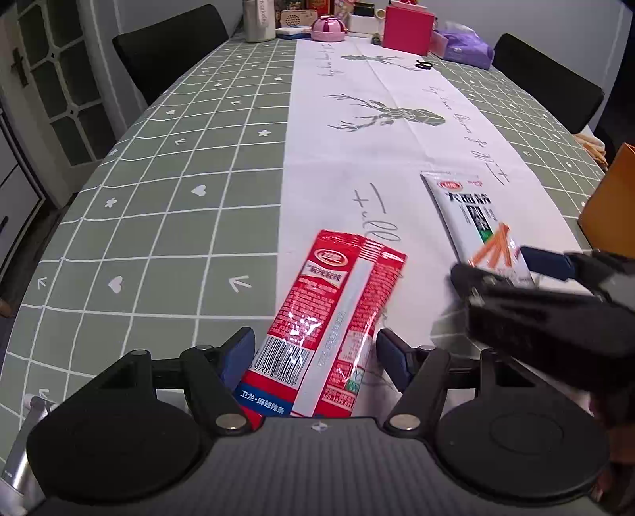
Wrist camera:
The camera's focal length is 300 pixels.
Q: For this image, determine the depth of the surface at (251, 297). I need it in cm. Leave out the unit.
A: 17.9
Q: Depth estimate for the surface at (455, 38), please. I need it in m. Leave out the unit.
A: 0.512
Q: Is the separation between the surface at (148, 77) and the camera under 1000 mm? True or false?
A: true
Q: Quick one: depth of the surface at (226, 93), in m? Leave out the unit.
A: 0.369
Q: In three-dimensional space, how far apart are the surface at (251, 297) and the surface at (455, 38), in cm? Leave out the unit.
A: 77.1
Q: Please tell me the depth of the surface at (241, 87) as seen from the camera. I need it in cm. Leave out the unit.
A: 38.2
